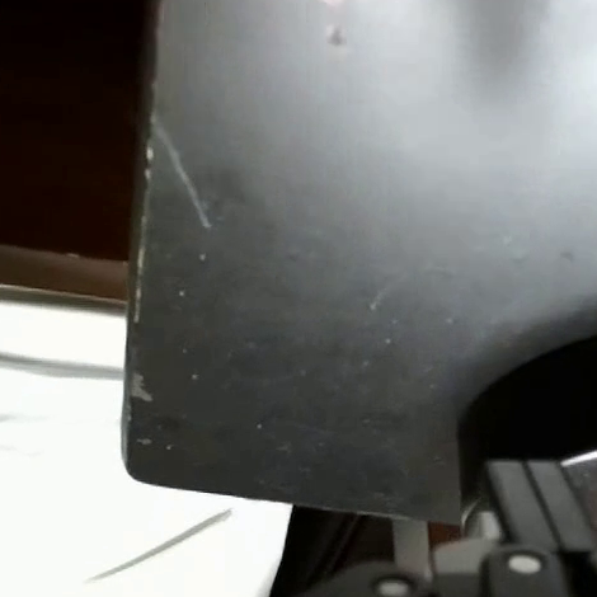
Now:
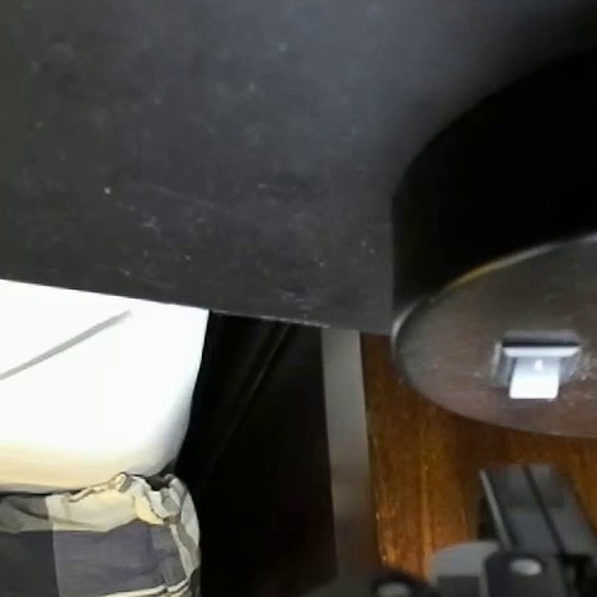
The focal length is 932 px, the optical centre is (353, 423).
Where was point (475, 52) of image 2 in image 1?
[511, 339]
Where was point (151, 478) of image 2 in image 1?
out of view
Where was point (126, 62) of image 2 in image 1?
[287, 351]
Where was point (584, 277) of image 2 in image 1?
[593, 481]
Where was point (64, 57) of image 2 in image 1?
[248, 349]
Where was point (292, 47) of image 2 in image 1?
[394, 340]
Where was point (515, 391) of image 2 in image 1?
hidden
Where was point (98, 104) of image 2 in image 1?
[265, 375]
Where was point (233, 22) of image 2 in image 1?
[357, 327]
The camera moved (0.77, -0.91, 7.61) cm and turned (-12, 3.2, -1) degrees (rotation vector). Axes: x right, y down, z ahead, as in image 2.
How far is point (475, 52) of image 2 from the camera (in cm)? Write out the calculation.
In image 1: (511, 339)
Lens distortion: small
Without the rotation = (511, 339) rotated by (12, -3.2, 1) degrees = (466, 139)
Disparity in y = 139 − 52 = 87 px
Pixels from centre = 139 − 423 = -284 px
Depth = (focal length × move down − pixels from centre × move ahead) / disparity = (932 × (-0.91) − (-284) × 7.61) / 87 = (-848.12 − (-2161.24)) / 87 = 1313.12 / 87 = 15.1 cm
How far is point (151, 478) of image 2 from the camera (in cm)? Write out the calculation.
In image 1: out of view, so can't triangulate
Depth by eye ≈ 68.1 cm
